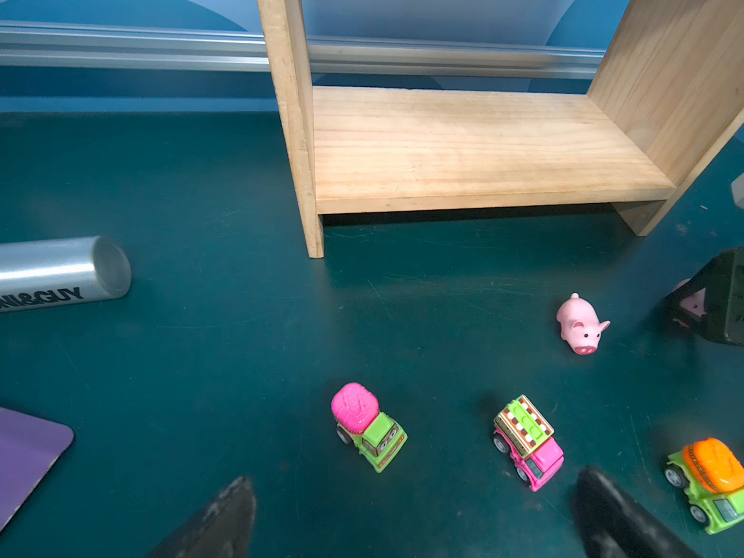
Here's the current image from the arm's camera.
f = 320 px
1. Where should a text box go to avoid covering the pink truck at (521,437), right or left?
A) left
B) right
A)
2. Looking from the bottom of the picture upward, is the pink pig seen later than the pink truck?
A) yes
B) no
A)
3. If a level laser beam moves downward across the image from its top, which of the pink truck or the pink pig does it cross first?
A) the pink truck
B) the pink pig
B)
